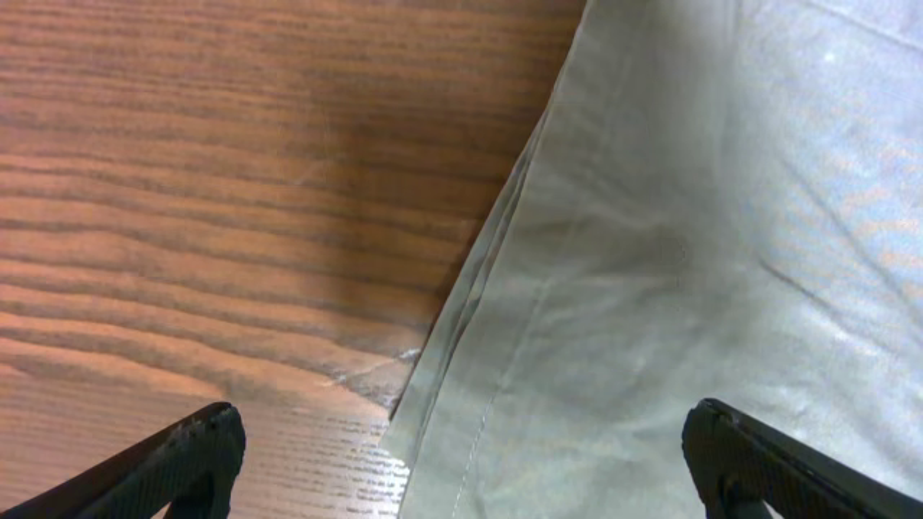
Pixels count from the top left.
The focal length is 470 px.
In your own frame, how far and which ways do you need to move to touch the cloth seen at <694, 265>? right: 7.6 cm, up: 0.3 cm, forward: 6.7 cm
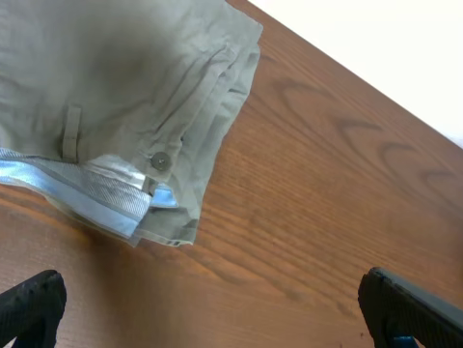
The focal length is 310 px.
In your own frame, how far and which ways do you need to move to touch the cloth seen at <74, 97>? left: 11.8 cm, up: 1.5 cm, forward: 19.6 cm
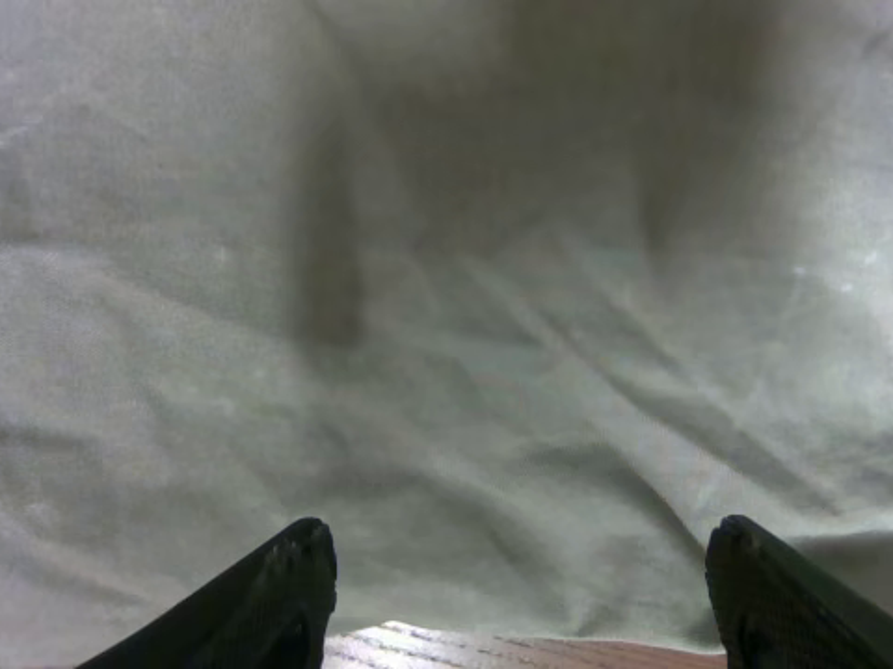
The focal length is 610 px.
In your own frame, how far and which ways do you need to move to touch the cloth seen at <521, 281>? right: 0.0 cm, up: 2.2 cm, forward: 6.0 cm
